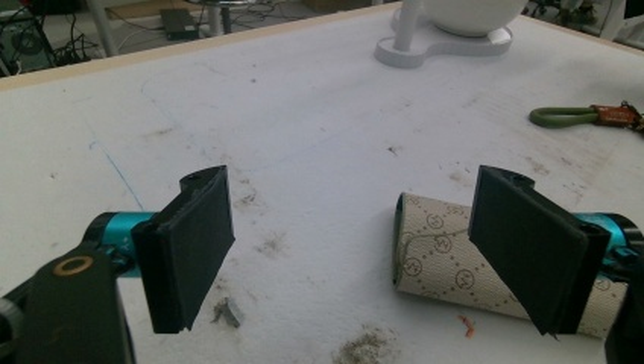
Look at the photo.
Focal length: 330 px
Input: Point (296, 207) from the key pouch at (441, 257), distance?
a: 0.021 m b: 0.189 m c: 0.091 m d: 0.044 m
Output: c
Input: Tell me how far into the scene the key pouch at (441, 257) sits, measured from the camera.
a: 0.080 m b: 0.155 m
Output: b
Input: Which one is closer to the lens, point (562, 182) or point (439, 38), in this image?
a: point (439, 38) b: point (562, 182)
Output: b
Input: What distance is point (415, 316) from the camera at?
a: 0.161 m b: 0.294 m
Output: a
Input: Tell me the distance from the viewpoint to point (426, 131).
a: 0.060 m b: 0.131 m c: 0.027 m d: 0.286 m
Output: d
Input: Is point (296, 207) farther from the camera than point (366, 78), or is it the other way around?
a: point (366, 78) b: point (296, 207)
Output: a
